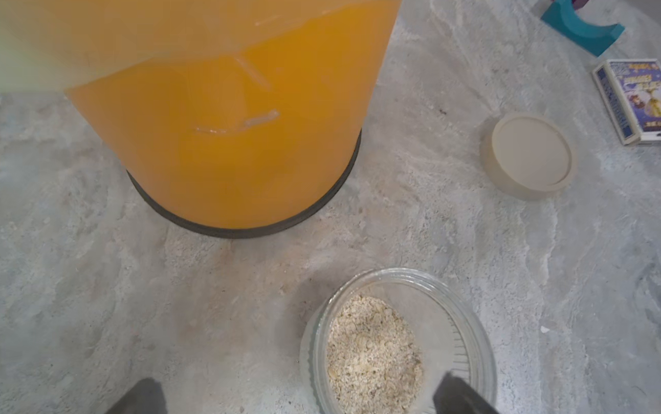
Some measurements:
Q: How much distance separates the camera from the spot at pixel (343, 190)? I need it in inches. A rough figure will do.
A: It's about 12in away.
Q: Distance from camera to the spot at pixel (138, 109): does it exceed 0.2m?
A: Nope.
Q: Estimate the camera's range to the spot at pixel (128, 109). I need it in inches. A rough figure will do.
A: About 6in from the camera.
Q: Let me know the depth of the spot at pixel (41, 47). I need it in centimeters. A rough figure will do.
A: 10cm.
